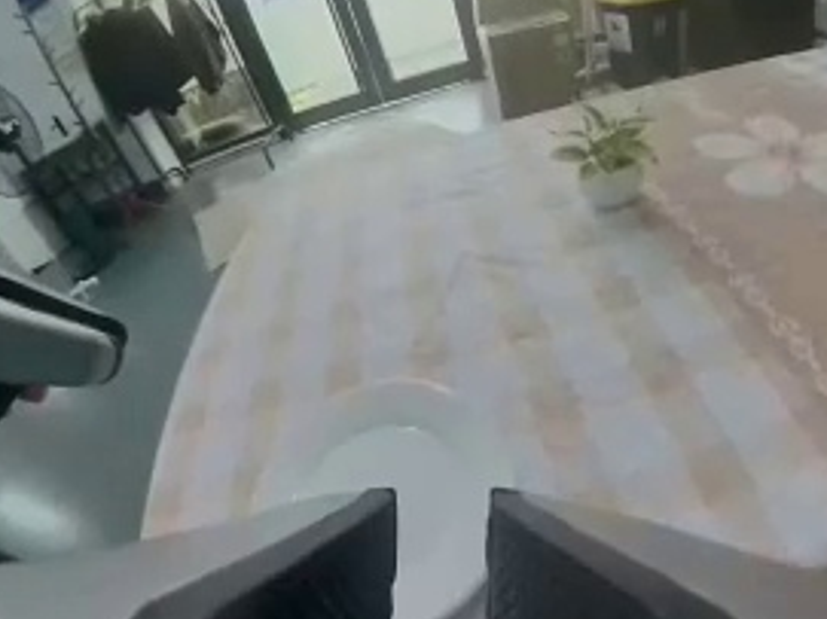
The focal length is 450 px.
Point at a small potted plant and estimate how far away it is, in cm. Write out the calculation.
Position in the image: (611, 150)
Endpoints: (594, 205), (611, 118)
Apparent size = √((611 - 594)² + (205 - 118)²) = 89 px
Real size ≈ 7.7 cm
Distance from the camera = focal length · real size / apparent size = 450 · 7.7 / 89 = 38.9 cm
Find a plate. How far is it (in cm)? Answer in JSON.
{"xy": [407, 437], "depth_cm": 26.7}
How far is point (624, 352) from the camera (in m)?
0.281
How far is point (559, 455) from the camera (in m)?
0.239
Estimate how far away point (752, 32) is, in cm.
217.6
